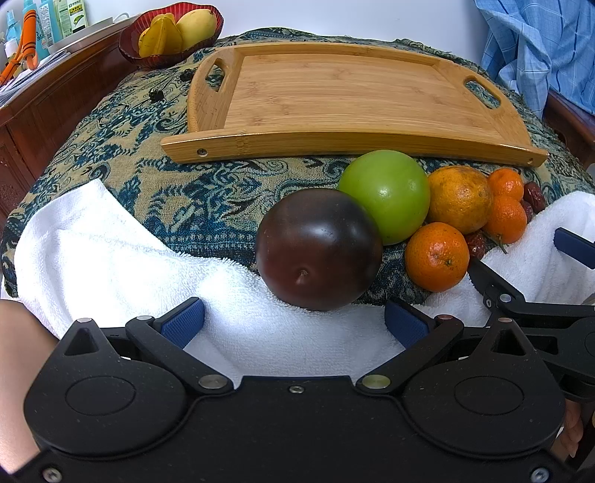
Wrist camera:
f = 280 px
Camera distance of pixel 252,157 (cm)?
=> Approximately 20.6 centimeters.
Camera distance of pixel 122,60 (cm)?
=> Approximately 42.5 centimeters.
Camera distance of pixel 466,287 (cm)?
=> Approximately 14.9 centimeters.
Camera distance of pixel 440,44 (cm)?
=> Approximately 59.1 centimeters.
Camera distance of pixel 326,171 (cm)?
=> Approximately 20.5 centimeters.
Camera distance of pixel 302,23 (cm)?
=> Approximately 57.2 centimeters.
